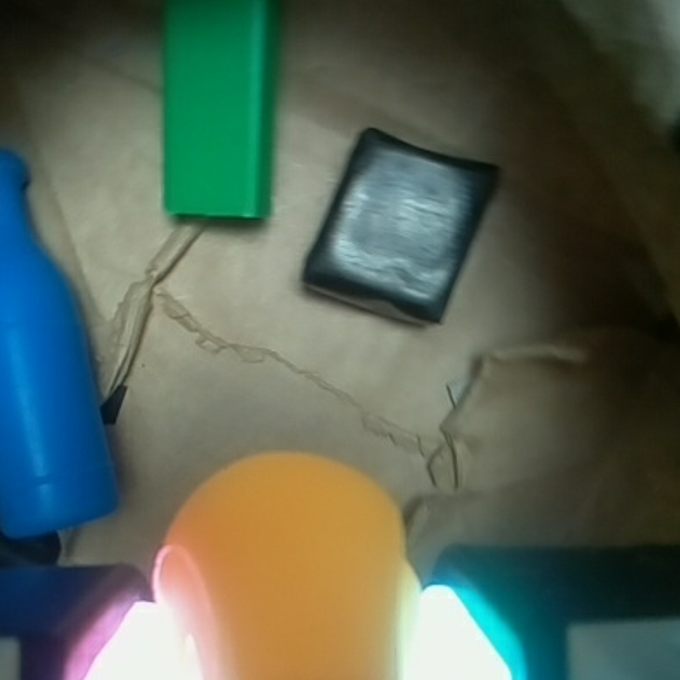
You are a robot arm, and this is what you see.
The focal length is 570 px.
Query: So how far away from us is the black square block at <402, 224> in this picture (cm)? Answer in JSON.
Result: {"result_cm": 15.4}
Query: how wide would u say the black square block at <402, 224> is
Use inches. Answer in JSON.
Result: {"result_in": 1.5}
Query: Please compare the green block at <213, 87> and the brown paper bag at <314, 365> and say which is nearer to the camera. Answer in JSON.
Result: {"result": "green block"}
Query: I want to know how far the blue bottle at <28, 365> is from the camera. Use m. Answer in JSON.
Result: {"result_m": 0.151}
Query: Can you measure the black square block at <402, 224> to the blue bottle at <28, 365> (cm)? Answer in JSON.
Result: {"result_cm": 10.7}
